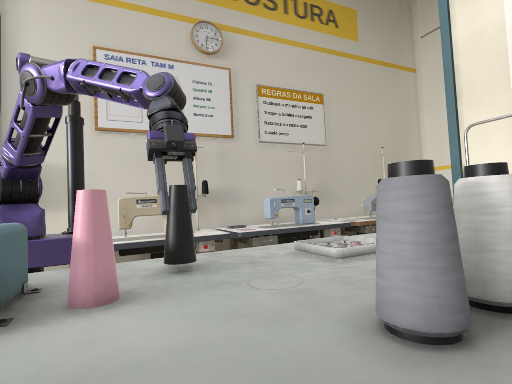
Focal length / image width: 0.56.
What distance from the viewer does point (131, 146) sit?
93.82 inches

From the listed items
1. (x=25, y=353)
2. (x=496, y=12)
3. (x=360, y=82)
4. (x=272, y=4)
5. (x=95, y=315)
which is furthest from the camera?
(x=360, y=82)

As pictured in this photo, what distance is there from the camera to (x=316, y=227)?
2380 millimetres

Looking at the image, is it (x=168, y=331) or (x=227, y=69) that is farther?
(x=227, y=69)

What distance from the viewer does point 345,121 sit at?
3.38m

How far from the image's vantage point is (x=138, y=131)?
2.40 metres

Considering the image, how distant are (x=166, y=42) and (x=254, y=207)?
1.66 m

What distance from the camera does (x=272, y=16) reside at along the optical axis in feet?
9.97

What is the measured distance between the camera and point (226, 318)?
10.10 inches

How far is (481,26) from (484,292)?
1027 mm

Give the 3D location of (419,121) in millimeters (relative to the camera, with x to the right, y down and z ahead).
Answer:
(2192, -945, 3933)

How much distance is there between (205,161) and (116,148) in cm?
72.7

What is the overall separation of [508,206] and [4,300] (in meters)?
0.49

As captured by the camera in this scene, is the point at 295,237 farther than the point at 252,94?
No

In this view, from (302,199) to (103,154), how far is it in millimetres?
1652

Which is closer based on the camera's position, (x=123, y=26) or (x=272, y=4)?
(x=123, y=26)

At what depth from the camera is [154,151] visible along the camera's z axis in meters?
0.51

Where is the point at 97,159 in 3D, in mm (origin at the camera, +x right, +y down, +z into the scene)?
(-1228, -252, 2273)

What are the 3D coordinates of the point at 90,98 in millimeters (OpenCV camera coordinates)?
(-1285, -726, 2278)

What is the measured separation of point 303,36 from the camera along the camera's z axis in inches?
125.74

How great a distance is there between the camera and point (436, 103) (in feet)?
12.25

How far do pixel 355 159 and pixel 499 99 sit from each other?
2.58 metres

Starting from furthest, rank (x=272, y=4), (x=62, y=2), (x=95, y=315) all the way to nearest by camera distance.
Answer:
(x=272, y=4), (x=62, y=2), (x=95, y=315)
